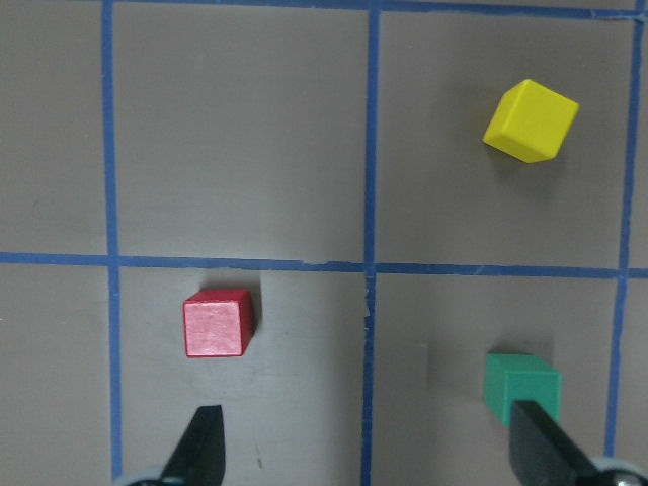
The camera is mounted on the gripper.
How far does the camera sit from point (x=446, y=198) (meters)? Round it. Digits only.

0.44

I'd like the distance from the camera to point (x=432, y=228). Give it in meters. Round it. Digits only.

0.44

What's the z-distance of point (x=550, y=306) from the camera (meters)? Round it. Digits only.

0.45

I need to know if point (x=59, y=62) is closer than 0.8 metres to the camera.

Yes

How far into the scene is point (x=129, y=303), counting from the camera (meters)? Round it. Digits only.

0.44

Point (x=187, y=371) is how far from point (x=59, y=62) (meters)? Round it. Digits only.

0.31

